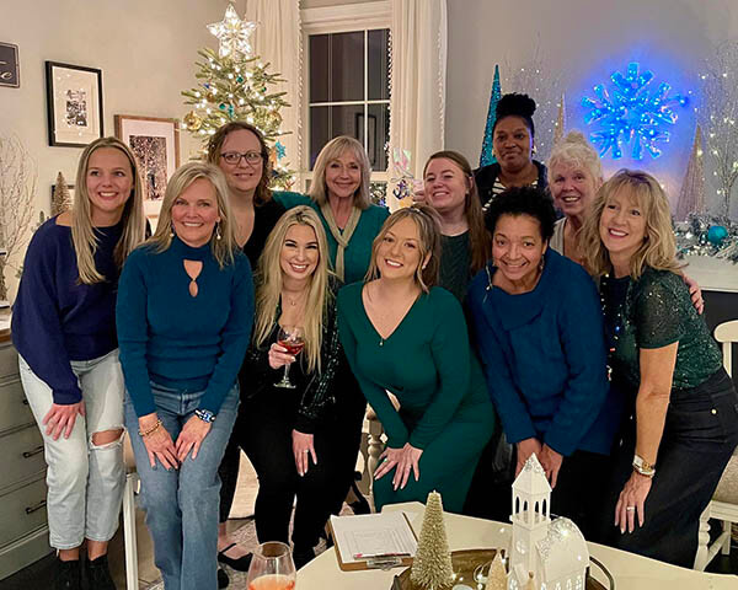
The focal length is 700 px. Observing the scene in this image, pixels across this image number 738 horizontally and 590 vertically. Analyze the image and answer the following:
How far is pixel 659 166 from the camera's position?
4547mm

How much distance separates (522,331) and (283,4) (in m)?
4.53

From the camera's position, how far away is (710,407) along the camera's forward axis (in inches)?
83.2

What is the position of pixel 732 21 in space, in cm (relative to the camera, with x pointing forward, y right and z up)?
(429, 221, 166)

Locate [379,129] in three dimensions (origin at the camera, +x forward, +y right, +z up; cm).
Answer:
(585, 9, 137)

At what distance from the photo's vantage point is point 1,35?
4.24 m

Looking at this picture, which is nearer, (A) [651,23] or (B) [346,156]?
(B) [346,156]

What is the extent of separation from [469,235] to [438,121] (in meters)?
2.73

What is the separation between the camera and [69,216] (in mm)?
2346

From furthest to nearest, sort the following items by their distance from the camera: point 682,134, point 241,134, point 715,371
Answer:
1. point 682,134
2. point 241,134
3. point 715,371

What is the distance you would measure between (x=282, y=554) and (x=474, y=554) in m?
0.57

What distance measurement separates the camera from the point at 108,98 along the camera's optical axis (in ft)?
16.4

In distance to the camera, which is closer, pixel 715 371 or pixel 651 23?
pixel 715 371

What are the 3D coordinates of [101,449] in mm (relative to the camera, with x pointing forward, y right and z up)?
(2338, -888, -512)

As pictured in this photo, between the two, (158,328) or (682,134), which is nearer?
(158,328)

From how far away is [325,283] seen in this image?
2502mm

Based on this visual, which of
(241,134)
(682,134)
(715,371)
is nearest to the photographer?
(715,371)

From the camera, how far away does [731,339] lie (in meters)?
2.55

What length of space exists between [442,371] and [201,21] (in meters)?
4.56

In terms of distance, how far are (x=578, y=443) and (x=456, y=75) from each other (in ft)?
12.0

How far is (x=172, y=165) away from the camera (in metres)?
5.55

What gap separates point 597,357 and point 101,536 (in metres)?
1.71

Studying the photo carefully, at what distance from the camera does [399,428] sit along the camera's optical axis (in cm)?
237
